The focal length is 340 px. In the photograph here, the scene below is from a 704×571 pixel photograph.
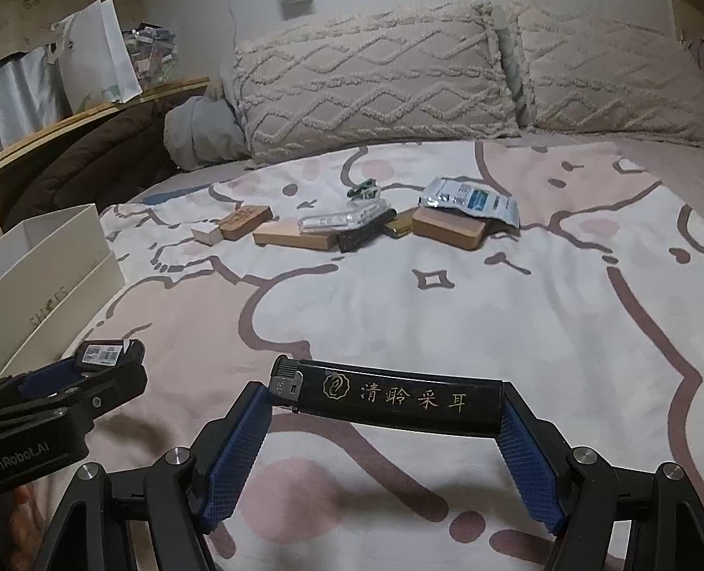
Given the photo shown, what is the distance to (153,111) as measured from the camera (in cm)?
79.9

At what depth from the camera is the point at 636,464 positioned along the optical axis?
0.307ft

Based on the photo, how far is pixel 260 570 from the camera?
98 millimetres

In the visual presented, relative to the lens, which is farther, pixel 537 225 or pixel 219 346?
pixel 537 225

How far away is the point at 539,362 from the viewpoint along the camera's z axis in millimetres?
157

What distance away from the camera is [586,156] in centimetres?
37.6

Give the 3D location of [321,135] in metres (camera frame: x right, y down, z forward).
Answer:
(-0.075, -0.349, 0.739)

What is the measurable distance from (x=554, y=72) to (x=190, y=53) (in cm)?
135.9

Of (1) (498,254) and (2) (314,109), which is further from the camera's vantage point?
(2) (314,109)

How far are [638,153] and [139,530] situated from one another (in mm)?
865

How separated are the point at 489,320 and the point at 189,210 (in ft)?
1.712

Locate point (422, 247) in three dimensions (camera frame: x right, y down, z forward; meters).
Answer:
(0.059, -0.032, 0.280)

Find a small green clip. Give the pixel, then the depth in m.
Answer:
[364,189], 0.402 m

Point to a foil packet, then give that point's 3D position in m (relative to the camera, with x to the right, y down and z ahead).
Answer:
(469,202), at (0.108, -0.079, 0.298)

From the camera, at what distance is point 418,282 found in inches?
9.37

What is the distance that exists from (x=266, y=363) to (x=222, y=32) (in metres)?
1.432

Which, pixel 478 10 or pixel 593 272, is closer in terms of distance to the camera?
pixel 593 272

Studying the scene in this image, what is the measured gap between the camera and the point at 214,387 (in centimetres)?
19.3

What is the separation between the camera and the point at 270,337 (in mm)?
223
